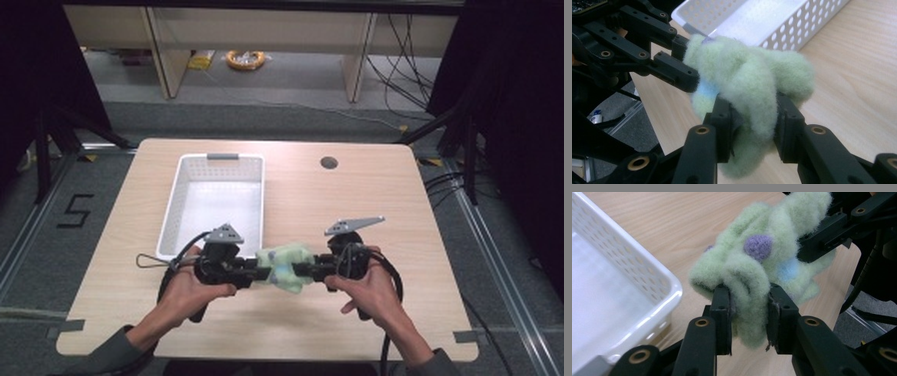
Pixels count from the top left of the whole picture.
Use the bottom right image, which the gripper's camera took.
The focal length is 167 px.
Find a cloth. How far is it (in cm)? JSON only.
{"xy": [760, 269], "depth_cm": 8.5}
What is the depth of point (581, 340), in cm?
16.1
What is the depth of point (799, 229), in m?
0.11
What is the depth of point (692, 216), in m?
0.30
